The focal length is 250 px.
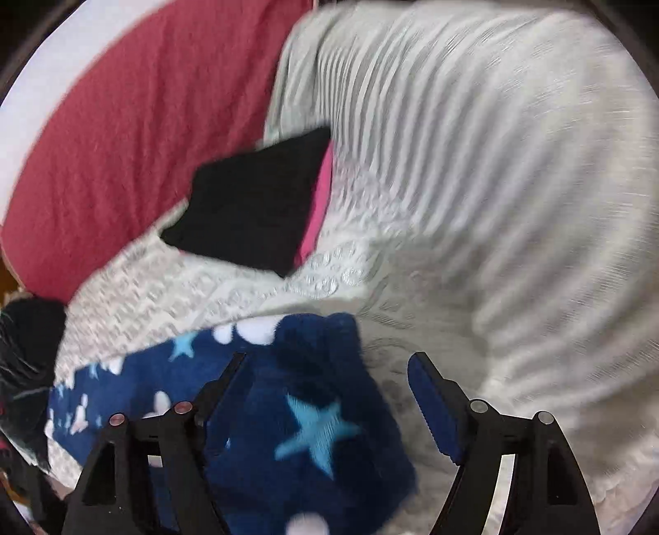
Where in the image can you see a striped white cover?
[474, 165]

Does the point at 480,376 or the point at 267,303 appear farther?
the point at 267,303

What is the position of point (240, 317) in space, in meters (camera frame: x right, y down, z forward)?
(-0.103, 0.035, 0.277)

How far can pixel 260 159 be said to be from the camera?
37.1 cm

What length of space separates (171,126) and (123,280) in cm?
36.1

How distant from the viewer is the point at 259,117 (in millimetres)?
416

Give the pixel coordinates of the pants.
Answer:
[321,432]

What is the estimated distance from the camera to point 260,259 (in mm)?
292

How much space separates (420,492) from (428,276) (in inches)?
7.15

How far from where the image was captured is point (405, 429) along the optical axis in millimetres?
160

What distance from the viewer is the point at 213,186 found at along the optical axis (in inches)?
15.33

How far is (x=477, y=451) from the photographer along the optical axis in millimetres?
49

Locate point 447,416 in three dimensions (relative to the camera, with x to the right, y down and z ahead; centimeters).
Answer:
(3.7, 4.1, 6.6)

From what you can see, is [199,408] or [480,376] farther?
[480,376]

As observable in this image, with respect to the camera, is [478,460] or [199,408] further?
[199,408]

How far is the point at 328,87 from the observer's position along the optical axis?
1.009ft

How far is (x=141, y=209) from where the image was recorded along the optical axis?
436mm

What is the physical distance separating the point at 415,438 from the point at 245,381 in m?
0.133

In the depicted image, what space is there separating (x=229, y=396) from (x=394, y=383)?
13.6cm
